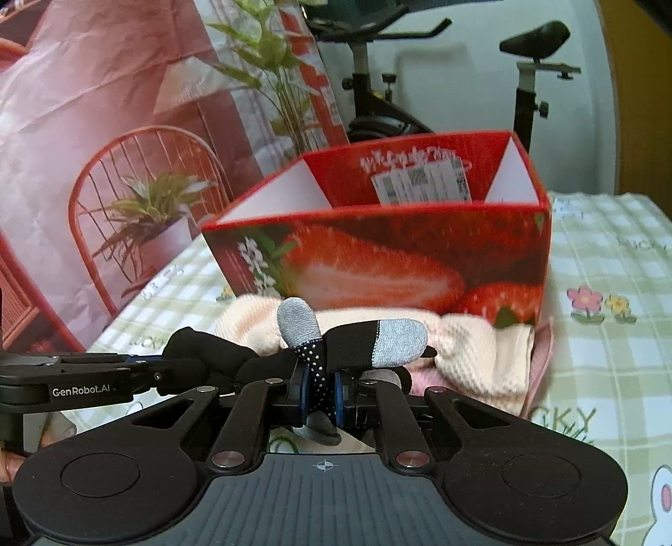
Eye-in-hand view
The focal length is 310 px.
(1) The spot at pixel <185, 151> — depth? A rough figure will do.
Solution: approx. 651 mm
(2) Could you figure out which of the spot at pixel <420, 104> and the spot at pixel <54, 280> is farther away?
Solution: the spot at pixel <420, 104>
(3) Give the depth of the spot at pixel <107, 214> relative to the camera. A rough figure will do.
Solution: approx. 552 mm
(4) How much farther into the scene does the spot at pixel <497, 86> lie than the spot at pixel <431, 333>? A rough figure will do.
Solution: approx. 657 mm
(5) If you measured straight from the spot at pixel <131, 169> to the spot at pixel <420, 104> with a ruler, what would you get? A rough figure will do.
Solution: approx. 1136 mm
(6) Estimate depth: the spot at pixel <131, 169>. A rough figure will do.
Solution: approx. 566 mm
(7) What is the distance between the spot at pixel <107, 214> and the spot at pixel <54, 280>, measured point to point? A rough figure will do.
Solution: approx. 188 mm
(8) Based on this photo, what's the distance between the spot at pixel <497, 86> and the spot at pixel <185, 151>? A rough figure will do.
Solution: approx. 1112 mm
